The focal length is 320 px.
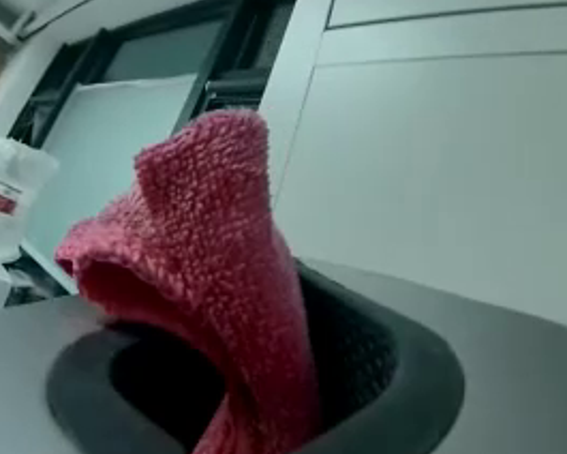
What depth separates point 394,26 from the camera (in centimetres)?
14.8

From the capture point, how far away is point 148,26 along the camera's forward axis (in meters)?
1.964

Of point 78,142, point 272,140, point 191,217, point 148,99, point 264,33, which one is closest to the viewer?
point 191,217

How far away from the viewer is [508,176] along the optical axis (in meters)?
0.112

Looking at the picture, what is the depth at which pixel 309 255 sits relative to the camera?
14.5cm

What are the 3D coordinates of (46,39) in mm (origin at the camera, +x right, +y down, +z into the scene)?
(-2659, -1836, 2613)

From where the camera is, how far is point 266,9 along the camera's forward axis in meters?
1.467

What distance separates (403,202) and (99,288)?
11.0 cm

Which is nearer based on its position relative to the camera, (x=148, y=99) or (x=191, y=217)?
(x=191, y=217)

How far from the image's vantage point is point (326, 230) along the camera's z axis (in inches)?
5.68

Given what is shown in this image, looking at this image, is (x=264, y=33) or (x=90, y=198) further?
(x=90, y=198)

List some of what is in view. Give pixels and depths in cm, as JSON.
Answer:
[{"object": "red cloth", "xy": [217, 298], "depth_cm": 6.4}]

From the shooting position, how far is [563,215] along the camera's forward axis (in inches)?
3.95

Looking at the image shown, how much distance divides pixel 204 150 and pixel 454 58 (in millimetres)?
136

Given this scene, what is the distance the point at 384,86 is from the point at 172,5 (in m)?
2.241

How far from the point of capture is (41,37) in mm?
2571

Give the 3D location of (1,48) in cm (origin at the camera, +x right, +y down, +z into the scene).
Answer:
(-348.1, -184.3, 270.4)
